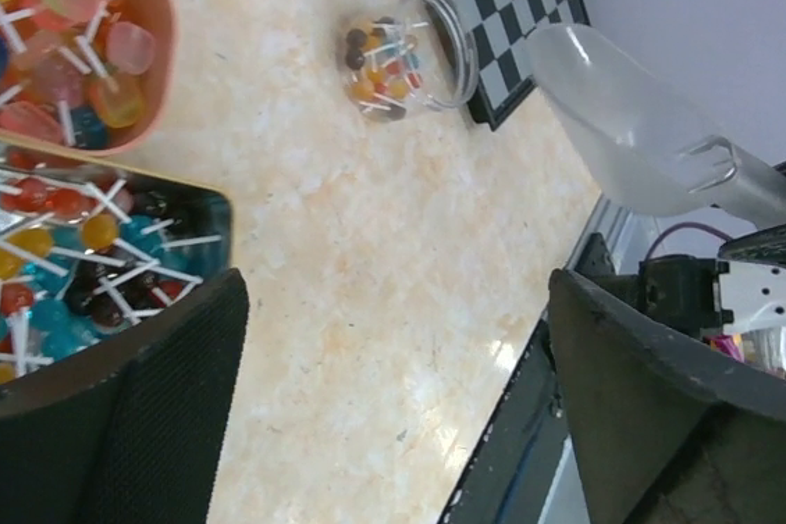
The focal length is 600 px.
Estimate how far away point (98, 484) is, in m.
0.074
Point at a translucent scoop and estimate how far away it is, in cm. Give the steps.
Location: (668, 166)
Edges: (614, 200), (692, 103)
Apparent size = sqrt((692 - 614)**2 + (200 - 103)**2) = 124 px
Actual size ~ 5.3 cm
Distance from the camera = focal length * actual size / apparent size = 600 * 5.3 / 124 = 25.6 cm
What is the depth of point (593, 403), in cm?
11.3
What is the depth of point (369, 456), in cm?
39.9
